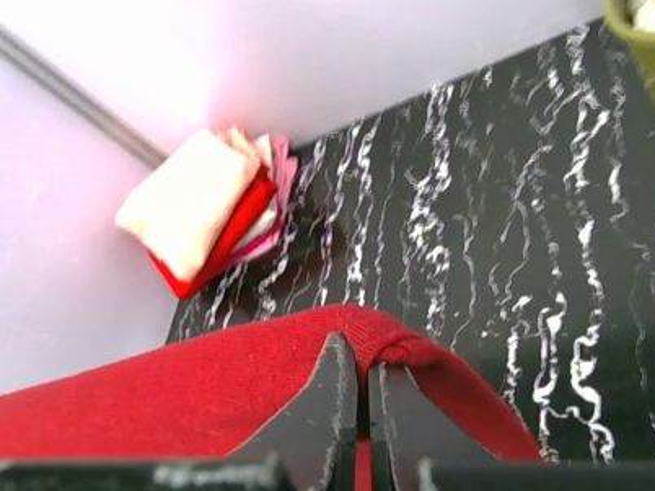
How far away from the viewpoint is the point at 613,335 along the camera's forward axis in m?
0.59

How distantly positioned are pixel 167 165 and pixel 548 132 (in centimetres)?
60.9

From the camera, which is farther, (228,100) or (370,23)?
(228,100)

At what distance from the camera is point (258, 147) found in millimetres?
1076

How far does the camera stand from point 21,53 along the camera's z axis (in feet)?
3.45

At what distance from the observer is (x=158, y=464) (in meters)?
0.04

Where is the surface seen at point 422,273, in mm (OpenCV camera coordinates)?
(121, 35, 800)

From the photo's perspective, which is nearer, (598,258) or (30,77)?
(598,258)

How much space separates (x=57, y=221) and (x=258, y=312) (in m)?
0.36

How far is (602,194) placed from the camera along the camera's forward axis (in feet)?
2.25

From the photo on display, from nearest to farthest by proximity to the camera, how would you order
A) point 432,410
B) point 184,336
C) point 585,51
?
point 432,410 → point 585,51 → point 184,336

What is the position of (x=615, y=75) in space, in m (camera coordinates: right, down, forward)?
(0.354, -0.209, 0.767)

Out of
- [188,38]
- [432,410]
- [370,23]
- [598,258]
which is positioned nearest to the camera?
[432,410]

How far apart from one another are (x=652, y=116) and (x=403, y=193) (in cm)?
34.0

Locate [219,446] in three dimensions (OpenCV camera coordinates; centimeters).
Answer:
(-3.1, 5.8, 18.4)

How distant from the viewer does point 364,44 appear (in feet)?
3.10

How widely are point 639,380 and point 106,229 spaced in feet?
2.88

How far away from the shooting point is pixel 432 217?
0.84 meters

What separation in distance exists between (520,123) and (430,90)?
204 mm

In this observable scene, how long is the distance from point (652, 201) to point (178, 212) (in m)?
0.69

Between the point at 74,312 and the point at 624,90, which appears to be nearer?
the point at 624,90

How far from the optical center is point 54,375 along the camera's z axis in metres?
0.98

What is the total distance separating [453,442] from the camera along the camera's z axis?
0.08 m
